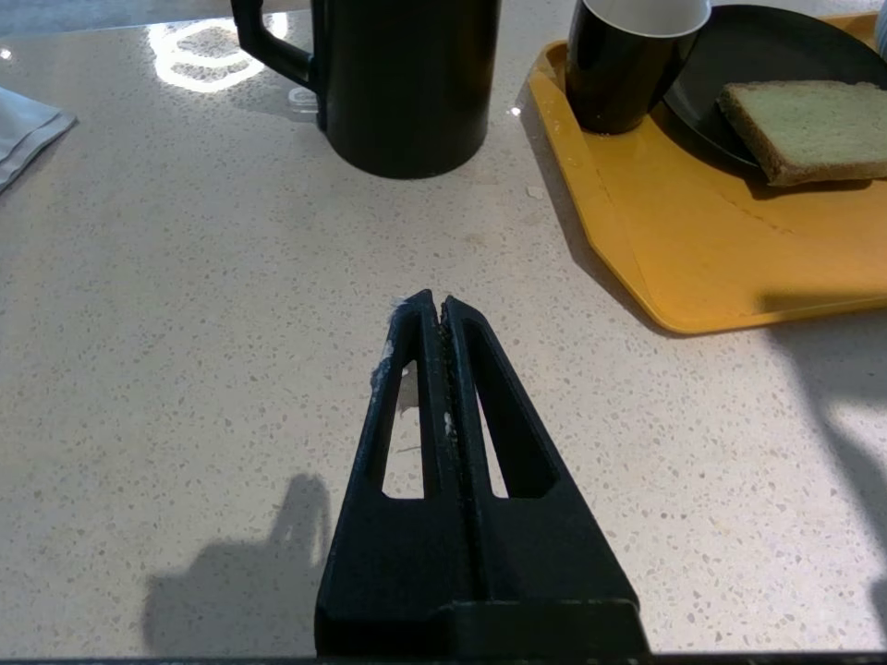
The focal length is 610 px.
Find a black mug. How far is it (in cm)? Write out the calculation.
Location: (634, 35)
Endpoints: (566, 66), (682, 66)
Span in pixels = 682 − 566 = 116 px
Actual span ≈ 8.0 cm
Depth = focal length × actual span ÷ span in pixels = 610 × 8.0 ÷ 116 = 42.1 cm
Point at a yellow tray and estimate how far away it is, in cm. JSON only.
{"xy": [736, 255], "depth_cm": 43.2}
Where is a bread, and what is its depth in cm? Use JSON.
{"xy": [827, 130], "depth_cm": 44.8}
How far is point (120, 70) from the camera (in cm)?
52.9
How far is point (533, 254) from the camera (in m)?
0.433
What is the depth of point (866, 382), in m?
0.383
